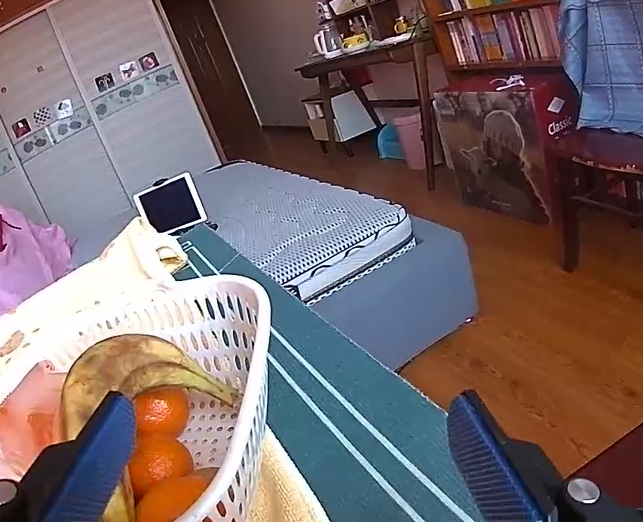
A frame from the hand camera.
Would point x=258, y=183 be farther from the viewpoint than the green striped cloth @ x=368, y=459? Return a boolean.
True
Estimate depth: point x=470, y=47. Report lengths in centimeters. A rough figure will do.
198 centimeters.
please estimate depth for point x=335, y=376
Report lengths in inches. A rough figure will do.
11 inches.
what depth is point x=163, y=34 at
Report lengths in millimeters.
3333 millimeters.
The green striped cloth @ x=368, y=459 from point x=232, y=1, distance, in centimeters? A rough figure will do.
527 centimeters.
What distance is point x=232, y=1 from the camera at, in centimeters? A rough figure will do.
447 centimeters.
